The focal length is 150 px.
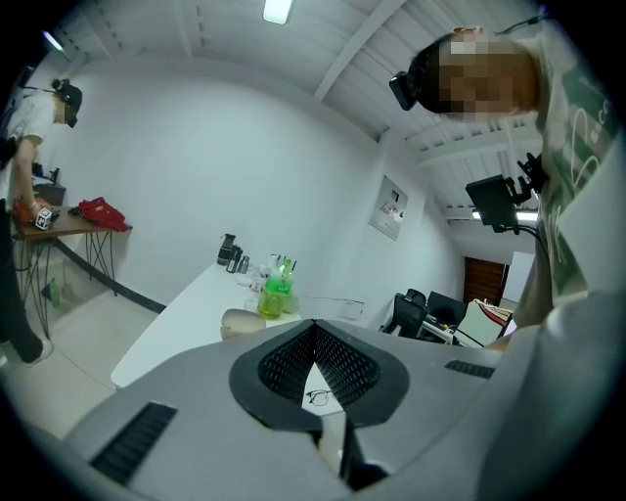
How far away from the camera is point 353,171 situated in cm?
148.8

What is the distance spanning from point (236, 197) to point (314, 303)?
4.278 feet

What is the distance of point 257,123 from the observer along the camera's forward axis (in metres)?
1.072

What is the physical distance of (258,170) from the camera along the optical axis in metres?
1.169

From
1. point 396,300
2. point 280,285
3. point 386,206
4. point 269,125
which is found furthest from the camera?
point 396,300

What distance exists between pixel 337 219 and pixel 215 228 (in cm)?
116.5

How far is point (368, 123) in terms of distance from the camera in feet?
4.821

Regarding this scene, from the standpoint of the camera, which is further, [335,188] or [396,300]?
[396,300]

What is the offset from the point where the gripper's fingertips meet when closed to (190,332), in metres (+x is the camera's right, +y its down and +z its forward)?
(-0.395, 0.202, 0.238)

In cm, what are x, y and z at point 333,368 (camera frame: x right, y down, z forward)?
(1.2, 7.6, 8.0)

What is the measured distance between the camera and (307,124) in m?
1.232

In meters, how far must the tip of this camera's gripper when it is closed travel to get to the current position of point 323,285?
1.489

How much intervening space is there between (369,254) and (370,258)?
4.5 cm

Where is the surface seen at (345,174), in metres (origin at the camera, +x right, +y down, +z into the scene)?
(0.341, -0.818, 1.460)

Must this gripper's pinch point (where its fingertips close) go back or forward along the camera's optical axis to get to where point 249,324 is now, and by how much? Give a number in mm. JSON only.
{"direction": "forward", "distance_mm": 409}

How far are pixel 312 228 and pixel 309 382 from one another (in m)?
1.231

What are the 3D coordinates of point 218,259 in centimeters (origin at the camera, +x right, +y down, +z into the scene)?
(-73.9, 6.9, 103.1)

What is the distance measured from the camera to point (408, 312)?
4.956 feet

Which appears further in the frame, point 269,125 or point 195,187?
point 269,125

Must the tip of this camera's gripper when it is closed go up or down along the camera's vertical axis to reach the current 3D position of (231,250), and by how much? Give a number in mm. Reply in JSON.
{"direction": "up", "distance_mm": 60}

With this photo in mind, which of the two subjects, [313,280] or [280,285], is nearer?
[280,285]

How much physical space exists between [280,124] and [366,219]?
49.26 inches

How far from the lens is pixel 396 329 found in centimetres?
172.0

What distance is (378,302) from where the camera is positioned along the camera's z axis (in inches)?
63.35

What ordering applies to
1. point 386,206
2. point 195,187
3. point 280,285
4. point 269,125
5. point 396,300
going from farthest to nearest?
point 396,300 > point 386,206 > point 269,125 > point 195,187 > point 280,285

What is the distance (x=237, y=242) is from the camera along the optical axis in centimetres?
120.8

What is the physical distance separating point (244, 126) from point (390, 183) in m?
1.580
